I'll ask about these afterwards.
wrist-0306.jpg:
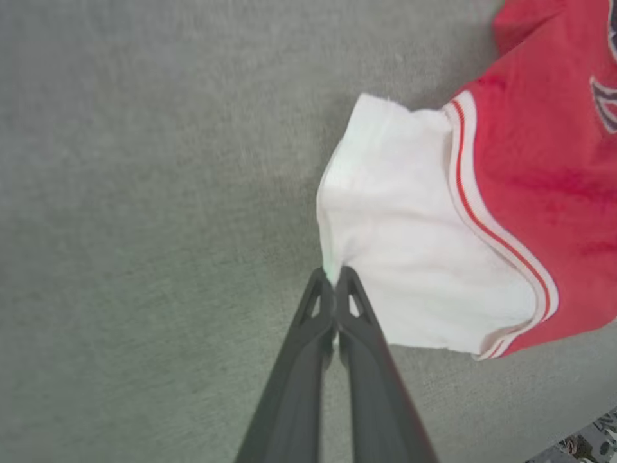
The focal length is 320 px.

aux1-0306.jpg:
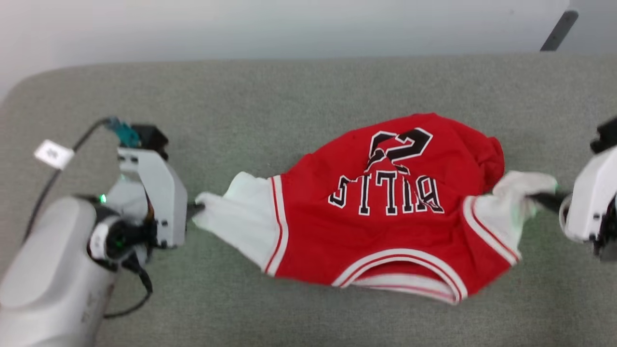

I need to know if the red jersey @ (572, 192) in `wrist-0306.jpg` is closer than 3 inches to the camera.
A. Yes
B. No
B. No
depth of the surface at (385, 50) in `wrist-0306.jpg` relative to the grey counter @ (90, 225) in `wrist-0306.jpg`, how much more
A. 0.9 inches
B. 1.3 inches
A. 0.9 inches
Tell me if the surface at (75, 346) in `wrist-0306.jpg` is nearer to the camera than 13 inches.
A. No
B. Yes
B. Yes
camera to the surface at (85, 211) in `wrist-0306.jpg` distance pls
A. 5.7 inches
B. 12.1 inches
A. 5.7 inches
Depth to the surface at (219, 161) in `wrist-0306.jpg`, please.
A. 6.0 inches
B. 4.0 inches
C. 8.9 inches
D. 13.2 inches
A. 6.0 inches
